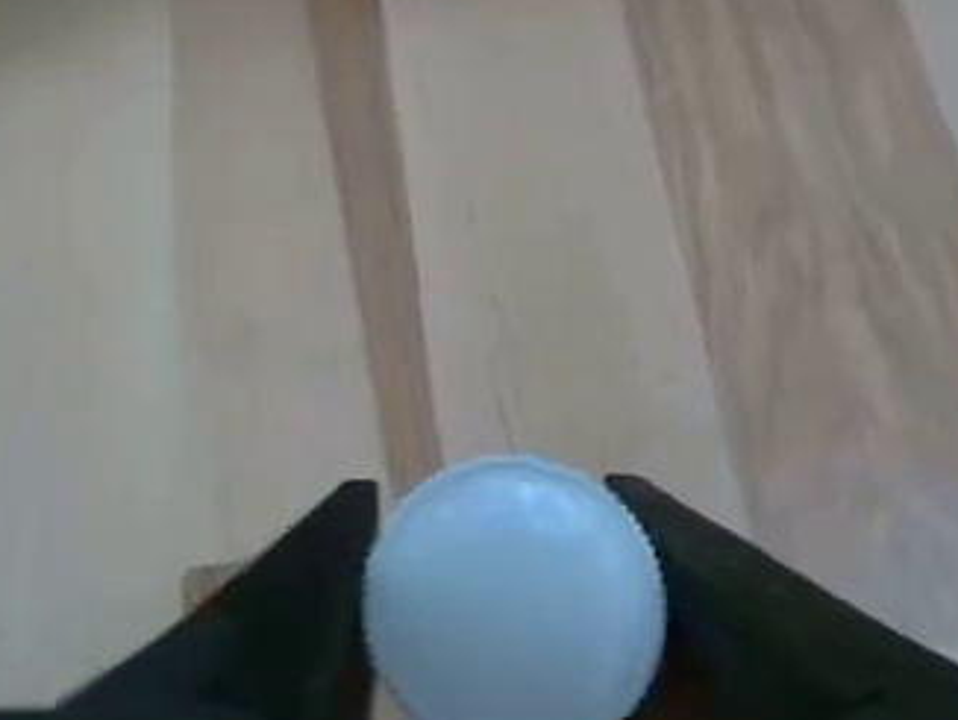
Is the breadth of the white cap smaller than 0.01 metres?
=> no
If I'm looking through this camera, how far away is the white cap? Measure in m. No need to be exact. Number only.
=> 0.08
